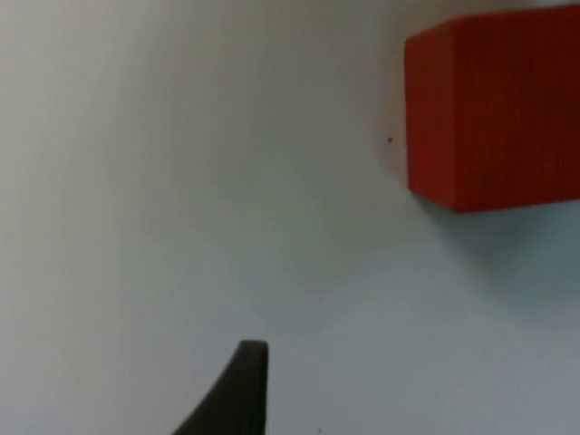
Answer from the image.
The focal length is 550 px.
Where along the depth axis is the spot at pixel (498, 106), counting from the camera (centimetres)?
It's roughly 14.3 centimetres from the lens.
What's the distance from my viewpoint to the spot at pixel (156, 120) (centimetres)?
It's roughly 19.0 centimetres from the lens.
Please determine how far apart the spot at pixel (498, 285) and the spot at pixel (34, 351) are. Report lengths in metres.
~0.174 metres
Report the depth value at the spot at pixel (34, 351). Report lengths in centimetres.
Looks like 20.4 centimetres.
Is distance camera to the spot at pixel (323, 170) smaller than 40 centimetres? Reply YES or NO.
YES
